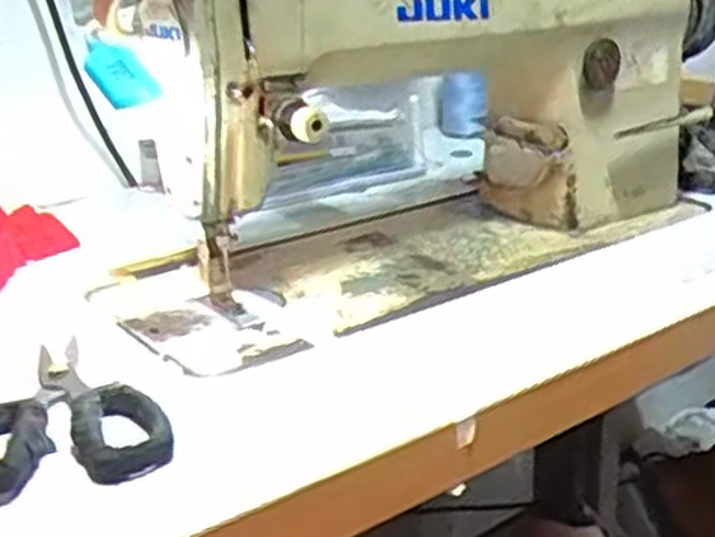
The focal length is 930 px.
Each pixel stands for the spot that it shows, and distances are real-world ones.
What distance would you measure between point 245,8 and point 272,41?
0.90 inches

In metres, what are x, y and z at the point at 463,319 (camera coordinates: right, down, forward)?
(0.070, 0.034, 0.617)

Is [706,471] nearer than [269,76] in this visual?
No

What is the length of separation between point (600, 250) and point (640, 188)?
0.094 metres

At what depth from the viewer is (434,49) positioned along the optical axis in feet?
1.964

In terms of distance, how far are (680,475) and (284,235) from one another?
94.5 cm

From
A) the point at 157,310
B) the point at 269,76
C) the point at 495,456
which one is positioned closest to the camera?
the point at 495,456

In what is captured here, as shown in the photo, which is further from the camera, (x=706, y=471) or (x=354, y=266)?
(x=706, y=471)

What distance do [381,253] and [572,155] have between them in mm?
162

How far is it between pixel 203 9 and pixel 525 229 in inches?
13.06

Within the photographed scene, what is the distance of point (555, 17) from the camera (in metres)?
0.651

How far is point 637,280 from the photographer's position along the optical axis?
0.722 m

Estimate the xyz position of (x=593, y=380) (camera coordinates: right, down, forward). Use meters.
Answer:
(0.131, 0.062, 0.511)

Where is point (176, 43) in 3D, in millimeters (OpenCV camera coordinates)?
(-99, -124, 523)

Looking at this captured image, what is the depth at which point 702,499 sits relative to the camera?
1.436 metres

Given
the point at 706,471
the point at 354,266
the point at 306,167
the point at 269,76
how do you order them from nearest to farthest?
the point at 269,76 < the point at 354,266 < the point at 306,167 < the point at 706,471

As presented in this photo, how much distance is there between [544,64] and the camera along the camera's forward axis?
66.0 cm

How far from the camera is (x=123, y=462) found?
0.421m

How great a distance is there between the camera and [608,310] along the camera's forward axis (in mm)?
712

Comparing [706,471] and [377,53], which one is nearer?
[377,53]

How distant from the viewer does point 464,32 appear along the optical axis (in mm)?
607

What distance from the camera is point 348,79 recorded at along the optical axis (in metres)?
0.578

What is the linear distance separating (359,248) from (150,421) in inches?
11.27
